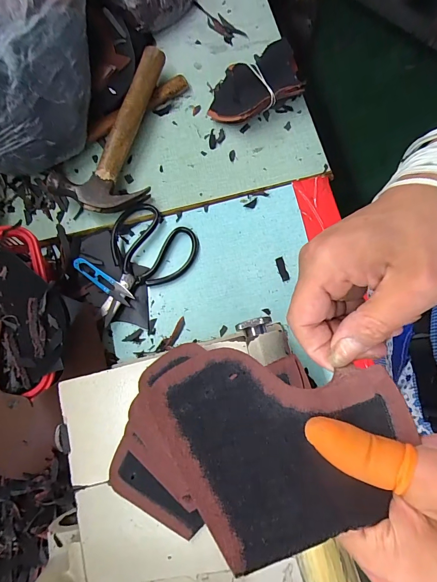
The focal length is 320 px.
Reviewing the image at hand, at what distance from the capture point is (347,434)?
0.155m

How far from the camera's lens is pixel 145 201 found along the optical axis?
47.1 cm

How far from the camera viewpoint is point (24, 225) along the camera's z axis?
0.464 meters

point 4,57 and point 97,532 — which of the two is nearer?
point 97,532

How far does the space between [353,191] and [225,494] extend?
1.650 meters

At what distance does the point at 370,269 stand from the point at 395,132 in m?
1.666

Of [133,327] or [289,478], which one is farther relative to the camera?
[133,327]

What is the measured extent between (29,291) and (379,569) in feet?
1.241

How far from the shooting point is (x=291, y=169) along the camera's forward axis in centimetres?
48.1

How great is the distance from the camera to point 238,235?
0.469 m

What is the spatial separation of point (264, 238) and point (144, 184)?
0.192 m

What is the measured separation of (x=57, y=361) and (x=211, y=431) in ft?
0.870

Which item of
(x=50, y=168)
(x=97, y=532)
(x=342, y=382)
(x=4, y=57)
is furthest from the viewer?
(x=50, y=168)

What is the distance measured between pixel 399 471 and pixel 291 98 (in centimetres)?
51.4

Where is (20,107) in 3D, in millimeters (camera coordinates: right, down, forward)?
(-232, -216, 380)

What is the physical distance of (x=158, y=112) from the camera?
1.631 feet

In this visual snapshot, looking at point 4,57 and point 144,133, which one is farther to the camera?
point 144,133

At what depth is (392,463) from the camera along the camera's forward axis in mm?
144

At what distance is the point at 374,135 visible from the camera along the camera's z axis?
1483 mm

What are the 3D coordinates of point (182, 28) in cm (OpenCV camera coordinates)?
(-5.8, -42.4, 52.3)

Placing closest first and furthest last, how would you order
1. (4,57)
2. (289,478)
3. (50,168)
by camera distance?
1. (289,478)
2. (4,57)
3. (50,168)

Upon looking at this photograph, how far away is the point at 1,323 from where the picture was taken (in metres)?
0.375

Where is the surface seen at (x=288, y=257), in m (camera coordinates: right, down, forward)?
(0.098, -0.047, 0.456)
